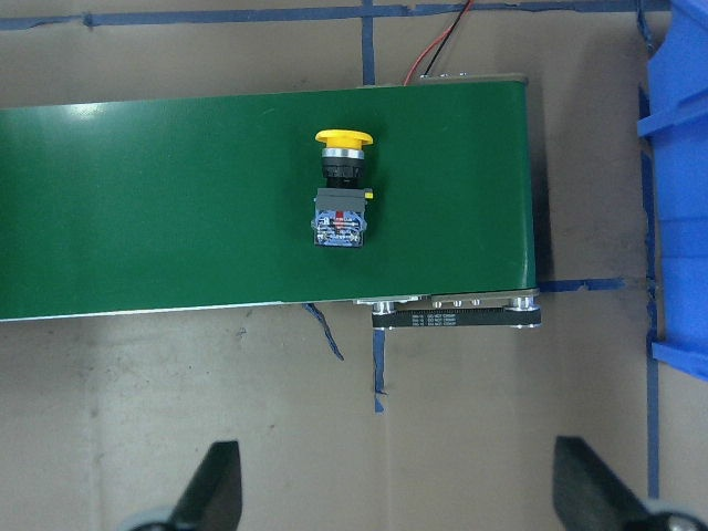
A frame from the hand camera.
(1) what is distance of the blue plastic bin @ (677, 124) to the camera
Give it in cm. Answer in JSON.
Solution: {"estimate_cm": 39}
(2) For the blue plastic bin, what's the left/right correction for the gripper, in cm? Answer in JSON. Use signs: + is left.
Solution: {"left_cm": -23}
